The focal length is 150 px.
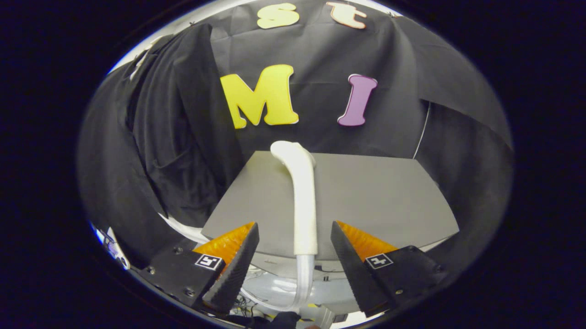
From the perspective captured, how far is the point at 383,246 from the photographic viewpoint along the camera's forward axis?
8.6 centimetres

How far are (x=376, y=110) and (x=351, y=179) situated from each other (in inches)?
19.44

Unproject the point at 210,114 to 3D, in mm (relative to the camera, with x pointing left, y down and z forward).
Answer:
(156, -116, 222)

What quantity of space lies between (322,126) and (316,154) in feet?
0.945

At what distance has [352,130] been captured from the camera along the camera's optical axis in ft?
2.178

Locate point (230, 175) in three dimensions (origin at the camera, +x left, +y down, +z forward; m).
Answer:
(0.152, 0.014, 0.324)

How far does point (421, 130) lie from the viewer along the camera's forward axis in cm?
54.5

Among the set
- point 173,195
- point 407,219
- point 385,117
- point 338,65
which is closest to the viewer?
point 407,219

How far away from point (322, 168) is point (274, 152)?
12.8 centimetres

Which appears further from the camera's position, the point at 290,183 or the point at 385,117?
the point at 385,117

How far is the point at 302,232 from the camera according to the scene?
0.187 meters

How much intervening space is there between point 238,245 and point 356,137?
730mm

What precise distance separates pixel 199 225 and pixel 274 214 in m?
0.247

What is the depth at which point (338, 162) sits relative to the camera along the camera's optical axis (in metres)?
0.394

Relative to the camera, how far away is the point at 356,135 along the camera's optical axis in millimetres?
682

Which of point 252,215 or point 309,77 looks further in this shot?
point 309,77

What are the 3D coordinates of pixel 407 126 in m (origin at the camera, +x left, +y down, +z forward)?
(-0.554, -0.251, 0.567)

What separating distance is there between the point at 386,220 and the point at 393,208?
0.133 ft

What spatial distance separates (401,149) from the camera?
2.132ft

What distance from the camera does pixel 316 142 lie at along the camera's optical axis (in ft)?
2.332

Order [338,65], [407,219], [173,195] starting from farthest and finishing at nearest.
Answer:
1. [338,65]
2. [173,195]
3. [407,219]

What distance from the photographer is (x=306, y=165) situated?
0.940ft

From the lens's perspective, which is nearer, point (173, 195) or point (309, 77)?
point (173, 195)
